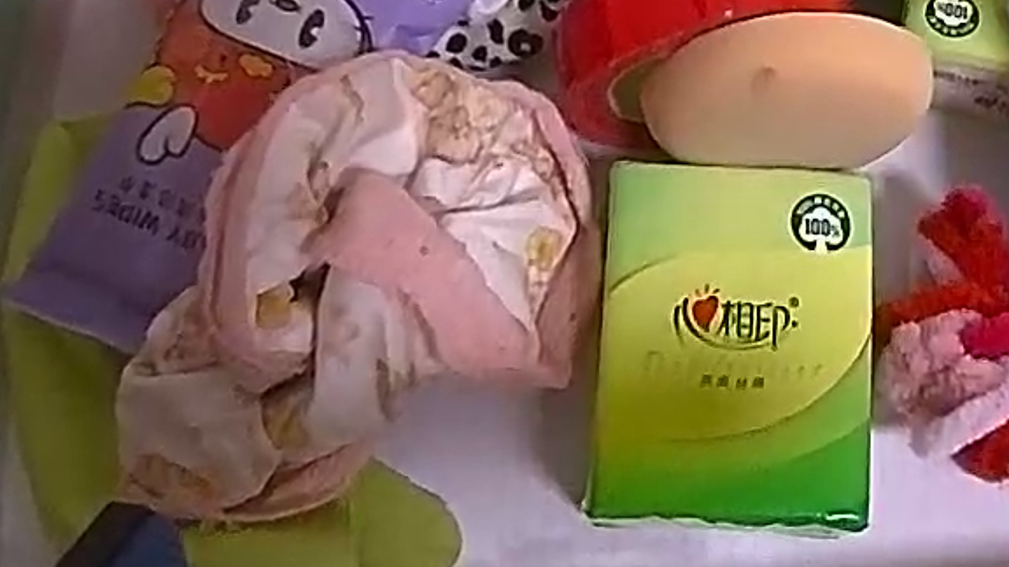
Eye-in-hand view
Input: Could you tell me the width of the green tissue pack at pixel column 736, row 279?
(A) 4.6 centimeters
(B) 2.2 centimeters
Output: (A)
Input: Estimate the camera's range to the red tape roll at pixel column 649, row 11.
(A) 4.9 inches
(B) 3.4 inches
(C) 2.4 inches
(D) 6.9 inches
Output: (D)
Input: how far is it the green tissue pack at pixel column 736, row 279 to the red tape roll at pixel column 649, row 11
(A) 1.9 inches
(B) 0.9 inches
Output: (A)
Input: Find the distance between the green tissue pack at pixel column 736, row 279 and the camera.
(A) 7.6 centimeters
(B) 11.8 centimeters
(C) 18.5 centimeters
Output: (C)
